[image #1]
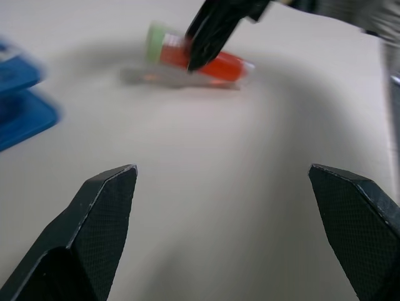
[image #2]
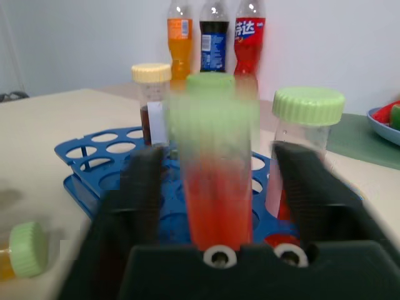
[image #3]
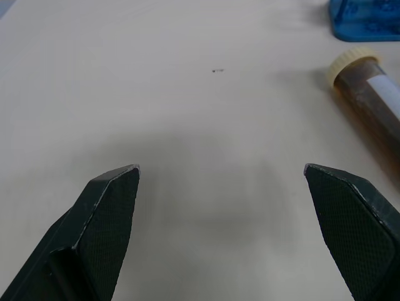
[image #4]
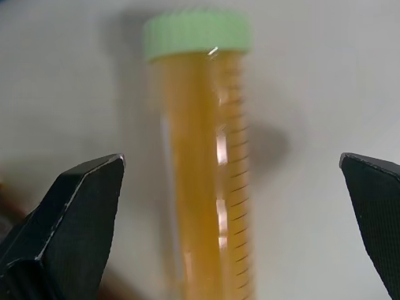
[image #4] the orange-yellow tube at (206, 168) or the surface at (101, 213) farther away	The orange-yellow tube at (206, 168).
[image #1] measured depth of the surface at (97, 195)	68 mm.
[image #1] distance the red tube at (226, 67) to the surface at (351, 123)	142 mm.
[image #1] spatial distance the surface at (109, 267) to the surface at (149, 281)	49 mm.
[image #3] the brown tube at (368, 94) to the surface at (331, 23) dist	121 mm.
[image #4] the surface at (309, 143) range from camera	119 mm.
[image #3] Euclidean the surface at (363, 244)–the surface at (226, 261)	64 mm.
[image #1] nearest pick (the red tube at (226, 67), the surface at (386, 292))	The surface at (386, 292).
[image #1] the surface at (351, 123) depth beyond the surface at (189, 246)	118 mm.
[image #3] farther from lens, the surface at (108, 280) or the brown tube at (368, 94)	The brown tube at (368, 94).
